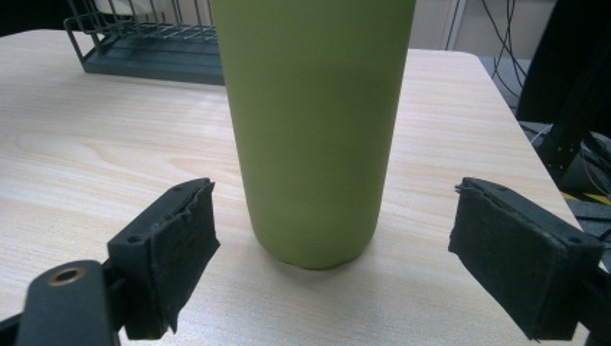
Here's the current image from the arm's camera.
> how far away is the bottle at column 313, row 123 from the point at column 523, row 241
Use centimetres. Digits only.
6.8
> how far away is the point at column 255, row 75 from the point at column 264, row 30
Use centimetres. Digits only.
1.5
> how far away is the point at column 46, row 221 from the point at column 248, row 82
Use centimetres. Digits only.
17.2
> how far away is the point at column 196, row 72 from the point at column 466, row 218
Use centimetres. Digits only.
34.7
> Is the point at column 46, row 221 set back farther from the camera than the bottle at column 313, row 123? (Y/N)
Y
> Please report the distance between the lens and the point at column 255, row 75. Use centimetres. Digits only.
10.2
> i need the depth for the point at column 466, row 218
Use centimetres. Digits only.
9.0
